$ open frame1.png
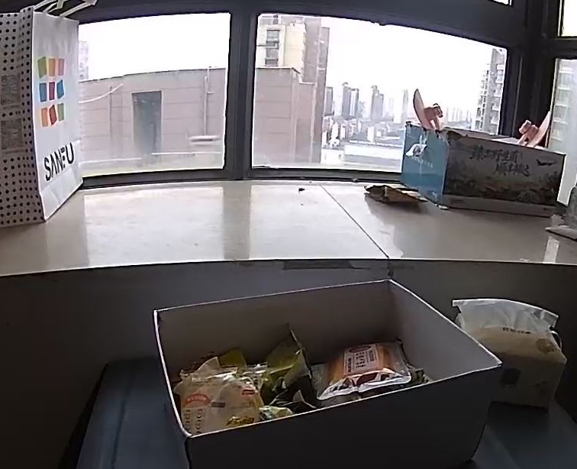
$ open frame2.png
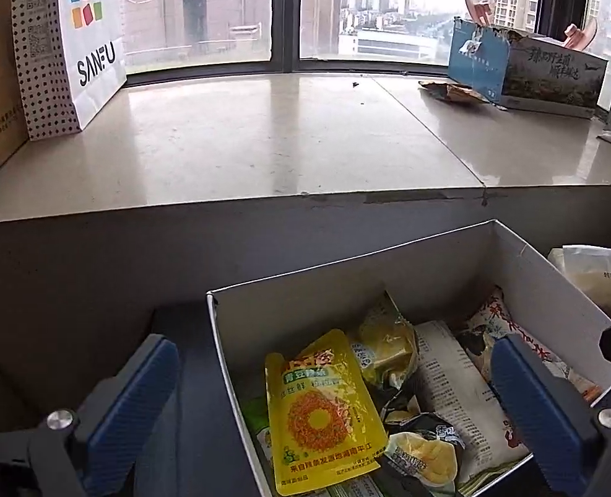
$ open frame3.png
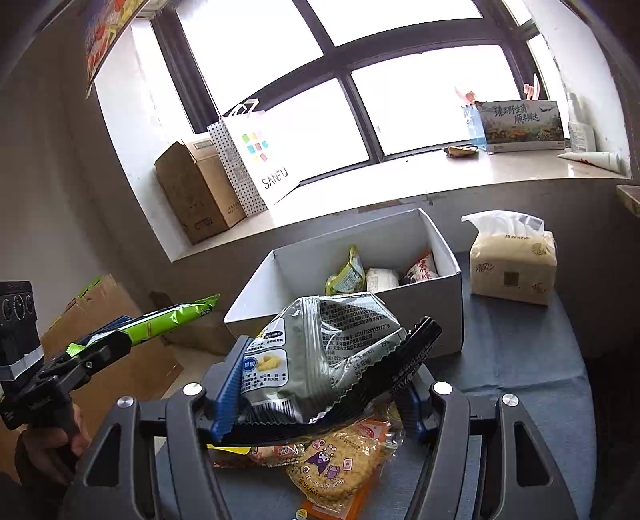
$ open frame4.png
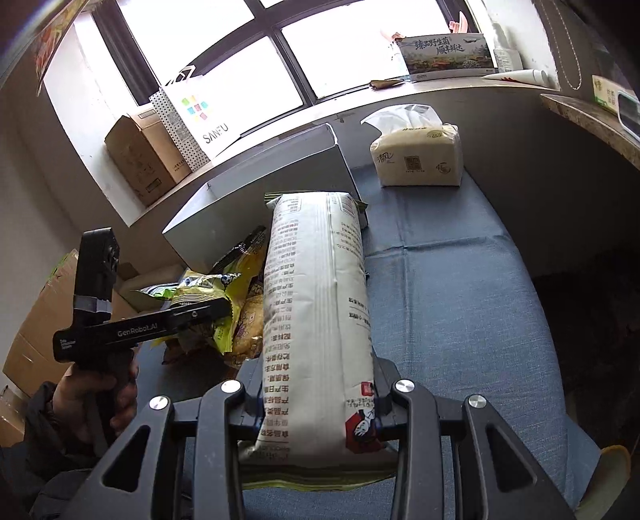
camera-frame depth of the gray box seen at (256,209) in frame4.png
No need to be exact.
12 in
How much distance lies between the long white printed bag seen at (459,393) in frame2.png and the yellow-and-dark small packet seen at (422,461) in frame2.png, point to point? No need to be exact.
4 in
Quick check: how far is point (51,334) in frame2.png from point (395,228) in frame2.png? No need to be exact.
19 in
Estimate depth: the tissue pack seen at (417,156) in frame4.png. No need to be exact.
12 in
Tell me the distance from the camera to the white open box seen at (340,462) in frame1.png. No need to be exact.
14 in
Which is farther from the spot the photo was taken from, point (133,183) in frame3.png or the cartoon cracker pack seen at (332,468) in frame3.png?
point (133,183) in frame3.png
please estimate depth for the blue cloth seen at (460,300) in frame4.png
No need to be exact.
8 in
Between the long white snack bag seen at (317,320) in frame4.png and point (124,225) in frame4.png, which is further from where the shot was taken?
point (124,225) in frame4.png
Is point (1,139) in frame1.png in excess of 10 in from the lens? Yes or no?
yes
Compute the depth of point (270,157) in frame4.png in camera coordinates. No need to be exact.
17 in
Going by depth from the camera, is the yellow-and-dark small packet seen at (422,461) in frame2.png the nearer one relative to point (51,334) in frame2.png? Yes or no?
yes
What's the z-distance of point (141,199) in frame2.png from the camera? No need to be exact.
14 in
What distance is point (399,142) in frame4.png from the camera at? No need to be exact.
12 in
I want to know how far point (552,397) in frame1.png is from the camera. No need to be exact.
19 in
